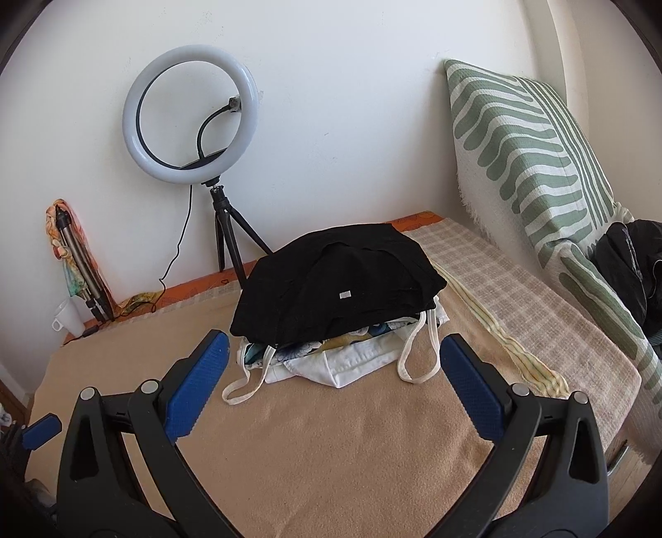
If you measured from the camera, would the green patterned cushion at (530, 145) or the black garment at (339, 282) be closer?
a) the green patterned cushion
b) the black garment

b

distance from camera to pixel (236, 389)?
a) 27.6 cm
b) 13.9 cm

a

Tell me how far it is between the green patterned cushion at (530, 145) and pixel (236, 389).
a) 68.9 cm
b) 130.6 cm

a

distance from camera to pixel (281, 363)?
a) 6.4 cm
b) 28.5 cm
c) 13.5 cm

b

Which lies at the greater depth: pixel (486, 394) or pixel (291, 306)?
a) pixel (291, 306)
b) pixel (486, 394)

a

